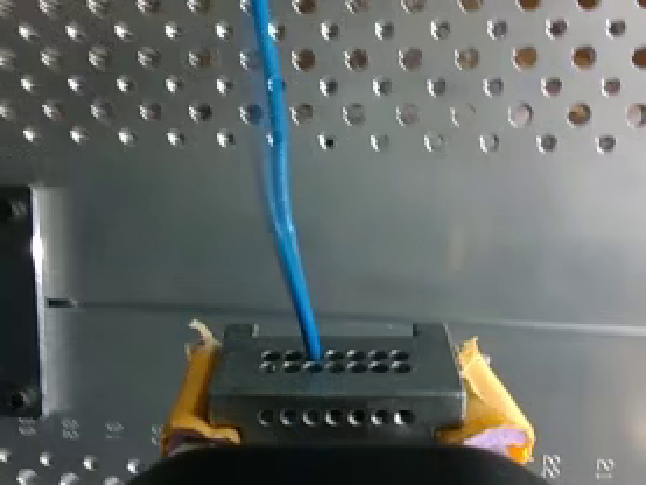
Tell me the distance from the camera to the spot at (x=31, y=276).
A: 79.3 centimetres
B: 28.9 centimetres
C: 47.9 centimetres
D: 131.3 centimetres
-> B
Depth estimate for the spot at (x=89, y=264), please.
A: 29.0 centimetres
B: 16.7 centimetres
-> A
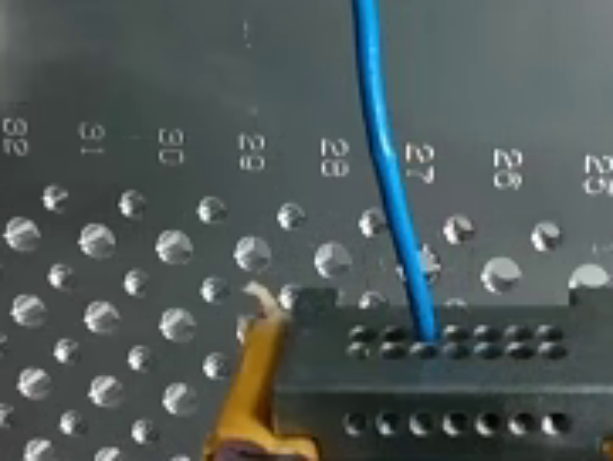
Tell me the distance from the camera to the spot at (x=38, y=374).
A: 15.0 centimetres
B: 27.5 centimetres
C: 50.5 centimetres
-> B
Depth estimate for the spot at (x=401, y=154), please.
A: 22.8 centimetres
B: 48.2 centimetres
C: 101.9 centimetres
-> A
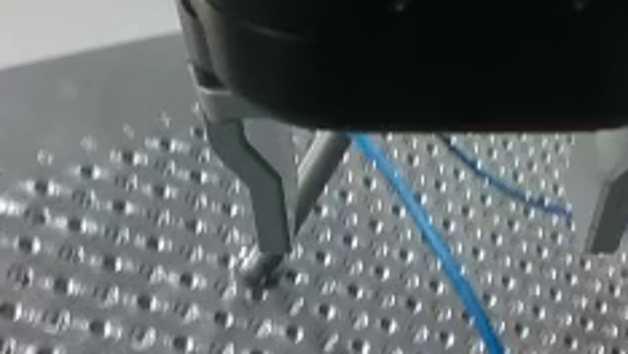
Tell me the distance from the camera to the spot at (x=374, y=336).
A: 32.8 centimetres
B: 62.9 centimetres
-> A
Depth estimate for the spot at (x=513, y=242), please.
A: 103.5 centimetres
B: 65.7 centimetres
C: 26.5 centimetres
D: 41.7 centimetres
-> D
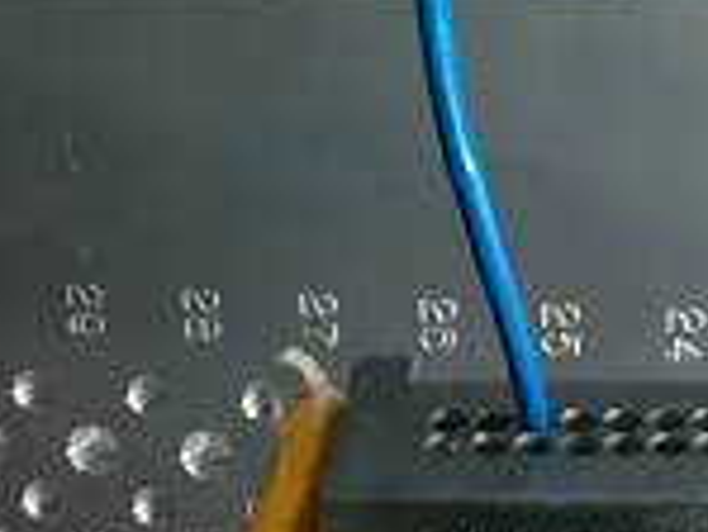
Tell me the distance from the camera to the spot at (x=681, y=515).
A: 11.4 centimetres
B: 20.5 centimetres
-> A
Depth estimate for the spot at (x=68, y=510), please.
A: 25.8 centimetres
B: 13.4 centimetres
-> A
